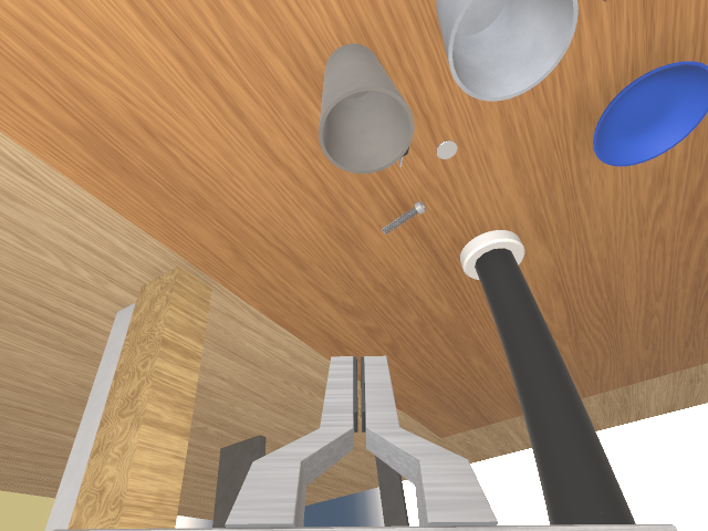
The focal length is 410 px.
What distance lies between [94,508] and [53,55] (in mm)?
1218

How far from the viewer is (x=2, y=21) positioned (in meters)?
0.328

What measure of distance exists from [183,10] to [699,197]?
2.204 ft

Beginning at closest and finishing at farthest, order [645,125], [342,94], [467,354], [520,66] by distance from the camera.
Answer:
[342,94] → [520,66] → [645,125] → [467,354]

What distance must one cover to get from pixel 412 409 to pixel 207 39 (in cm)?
93.3

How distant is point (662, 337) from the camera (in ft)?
2.905

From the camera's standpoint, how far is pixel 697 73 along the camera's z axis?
1.342ft

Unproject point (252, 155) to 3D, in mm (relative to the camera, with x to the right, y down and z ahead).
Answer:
(-110, -119, 444)

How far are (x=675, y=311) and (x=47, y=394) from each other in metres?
2.824

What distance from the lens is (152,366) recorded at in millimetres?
1332

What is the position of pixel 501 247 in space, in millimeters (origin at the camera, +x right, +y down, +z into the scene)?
(206, -26, 572)

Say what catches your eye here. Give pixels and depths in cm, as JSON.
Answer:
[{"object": "cup", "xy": [362, 117], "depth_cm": 38.5}, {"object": "coin", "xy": [446, 149], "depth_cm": 46.2}, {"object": "bolt", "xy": [405, 217], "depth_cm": 52.1}, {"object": "bowl", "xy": [653, 114], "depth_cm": 45.4}]

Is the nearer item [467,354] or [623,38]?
[623,38]

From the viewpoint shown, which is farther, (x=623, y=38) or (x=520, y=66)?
(x=623, y=38)

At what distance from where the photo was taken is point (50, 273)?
1.572 meters

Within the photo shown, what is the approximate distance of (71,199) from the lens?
1.330 metres

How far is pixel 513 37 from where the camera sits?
342 millimetres

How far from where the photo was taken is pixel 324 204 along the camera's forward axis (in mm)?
505
